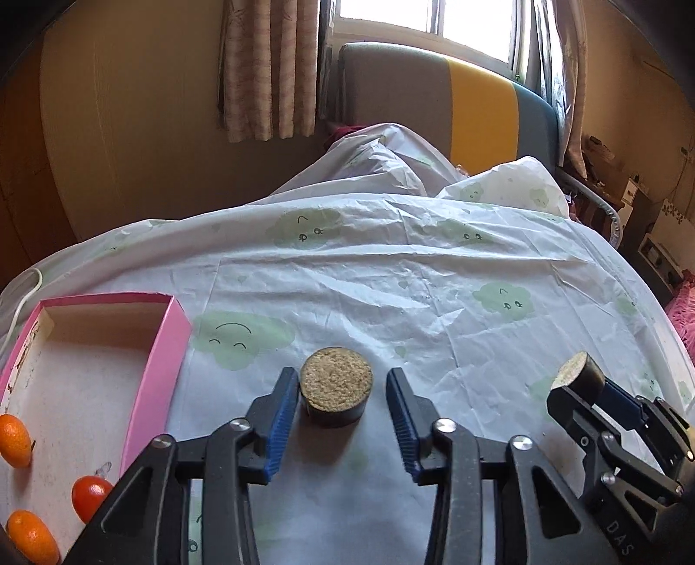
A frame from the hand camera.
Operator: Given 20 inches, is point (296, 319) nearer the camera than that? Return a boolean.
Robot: true
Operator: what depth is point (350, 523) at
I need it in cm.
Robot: about 9.2 centimeters
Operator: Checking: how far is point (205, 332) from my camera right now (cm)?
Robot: about 16.1 centimeters
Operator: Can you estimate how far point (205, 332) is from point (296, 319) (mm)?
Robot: about 63 millimeters
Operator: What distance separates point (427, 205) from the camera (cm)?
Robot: about 28.2 centimeters
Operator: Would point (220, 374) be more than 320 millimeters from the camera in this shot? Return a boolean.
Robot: false
